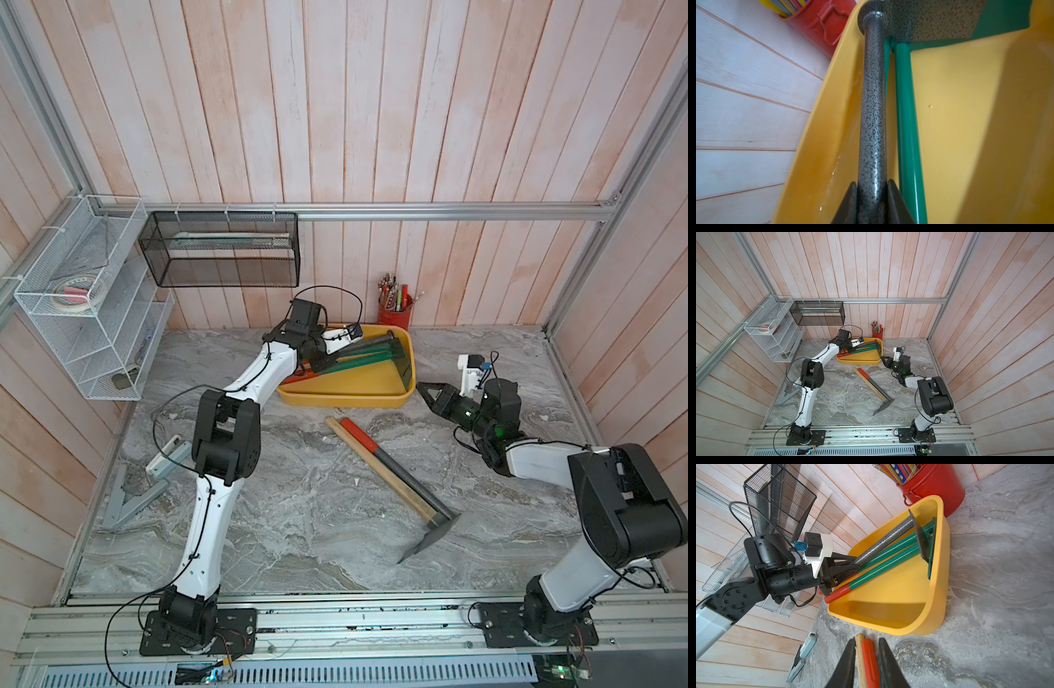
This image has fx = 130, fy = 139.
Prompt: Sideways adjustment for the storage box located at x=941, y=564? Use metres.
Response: right by 0.099 meters

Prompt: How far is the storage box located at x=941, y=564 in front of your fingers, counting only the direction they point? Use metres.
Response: 0.097 meters

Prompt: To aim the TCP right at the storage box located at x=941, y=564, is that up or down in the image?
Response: up

